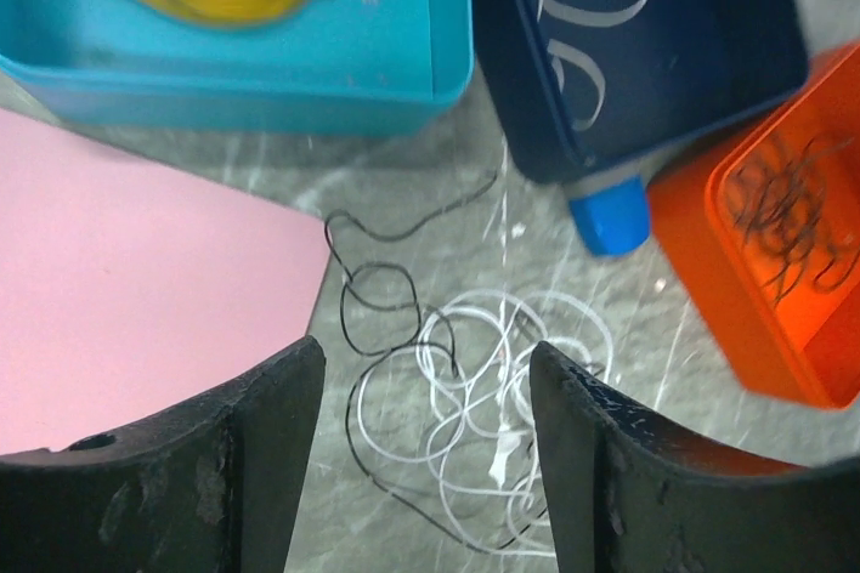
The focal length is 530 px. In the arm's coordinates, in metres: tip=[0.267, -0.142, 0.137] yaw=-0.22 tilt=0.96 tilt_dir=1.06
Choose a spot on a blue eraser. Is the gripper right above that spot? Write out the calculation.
Blue eraser: pixel (610, 211)
Spot straight below the gripper: (338, 319)
Gap right in the image ~ 0.152 m
Gap up in the image ~ 0.064 m
Image right, in the arm's axes = (cos(yaw), sin(yaw)) = (cos(-0.22), sin(-0.22)) = (0.976, -0.218)
Image up, in the arm's axes = (-sin(yaw), cos(yaw)) = (0.218, 0.976)
Move = gap right * image right + gap up * image up = 0.152 * (0.976, -0.218) + 0.064 * (0.218, 0.976) = (0.162, 0.029) m
Target = tip + move = (0.267, -0.142) + (0.162, 0.029) = (0.429, -0.113) m
Length of the move = sqrt(0.162**2 + 0.029**2) = 0.165 m
Lined up (within 0.02 m)? 0.165 >= 0.02, so no
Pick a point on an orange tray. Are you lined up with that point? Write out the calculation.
Orange tray: pixel (803, 230)
Spot straight below the gripper: (338, 319)
Gap right in the image ~ 0.347 m
Gap up in the image ~ 0.066 m
Image right, in the arm's axes = (cos(yaw), sin(yaw)) = (cos(-0.22), sin(-0.22)) = (0.976, -0.218)
Image up, in the arm's axes = (-sin(yaw), cos(yaw)) = (0.218, 0.976)
Move = gap right * image right + gap up * image up = 0.347 * (0.976, -0.218) + 0.066 * (0.218, 0.976) = (0.353, -0.011) m
Target = tip + move = (0.267, -0.142) + (0.353, -0.011) = (0.620, -0.153) m
Length of the move = sqrt(0.353**2 + (-0.011)**2) = 0.353 m
Lined up (within 0.02 m)? 0.353 >= 0.02, so no
